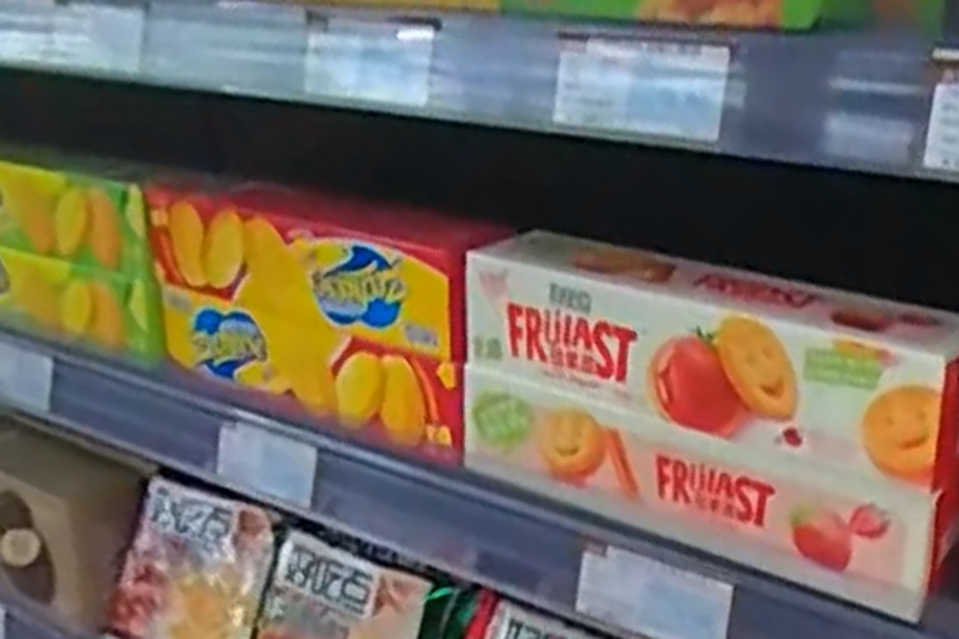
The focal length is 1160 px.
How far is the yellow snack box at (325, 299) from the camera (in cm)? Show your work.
Edge pixels: (154, 272), (465, 336)
Actual span ≈ 16.9 cm
Span in the image = √((465 - 154)² + (336 - 272)²) = 318 px
Distance = focal length · actual span / span in the image = 1160 · 16.9 / 318 = 61.6 cm
